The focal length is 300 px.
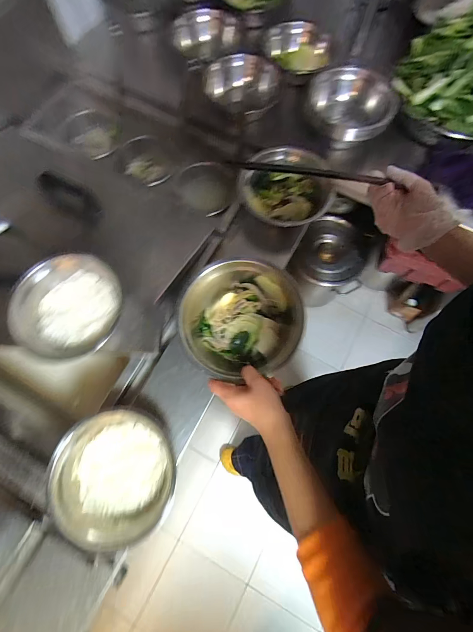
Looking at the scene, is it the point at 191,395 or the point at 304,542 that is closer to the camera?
the point at 304,542

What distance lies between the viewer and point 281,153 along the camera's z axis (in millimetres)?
639

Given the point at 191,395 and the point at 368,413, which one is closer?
the point at 368,413

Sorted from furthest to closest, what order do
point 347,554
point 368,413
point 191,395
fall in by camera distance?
point 191,395 > point 368,413 > point 347,554

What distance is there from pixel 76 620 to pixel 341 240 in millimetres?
1242

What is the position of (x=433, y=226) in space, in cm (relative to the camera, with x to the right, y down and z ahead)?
(27.7, -12.6, 42.2)

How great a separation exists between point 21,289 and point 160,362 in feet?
0.841

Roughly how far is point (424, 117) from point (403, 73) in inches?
4.52

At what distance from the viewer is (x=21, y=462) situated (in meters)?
0.516

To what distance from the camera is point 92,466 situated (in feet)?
1.631

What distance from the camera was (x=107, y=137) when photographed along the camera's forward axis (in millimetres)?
802

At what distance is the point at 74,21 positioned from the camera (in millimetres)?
843

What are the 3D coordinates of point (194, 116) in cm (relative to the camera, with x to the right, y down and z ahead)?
(-9.7, -46.5, 70.0)

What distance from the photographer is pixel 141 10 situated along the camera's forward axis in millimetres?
746

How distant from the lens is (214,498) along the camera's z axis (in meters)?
1.196

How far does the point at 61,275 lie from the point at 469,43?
35.72 inches

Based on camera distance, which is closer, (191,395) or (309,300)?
(191,395)

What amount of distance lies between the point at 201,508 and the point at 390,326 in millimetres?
1115

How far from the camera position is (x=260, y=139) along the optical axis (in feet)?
2.497

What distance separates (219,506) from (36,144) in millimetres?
1316

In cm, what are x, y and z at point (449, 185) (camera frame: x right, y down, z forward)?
(47.4, -29.0, 66.8)

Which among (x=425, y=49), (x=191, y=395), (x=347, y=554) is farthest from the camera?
(x=425, y=49)

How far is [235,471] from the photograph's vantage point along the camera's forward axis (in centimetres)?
118.2
